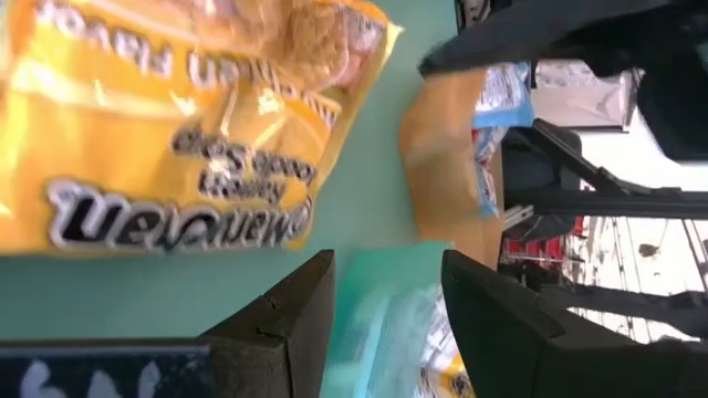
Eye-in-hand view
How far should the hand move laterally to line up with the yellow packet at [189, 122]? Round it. left 5 centimeters
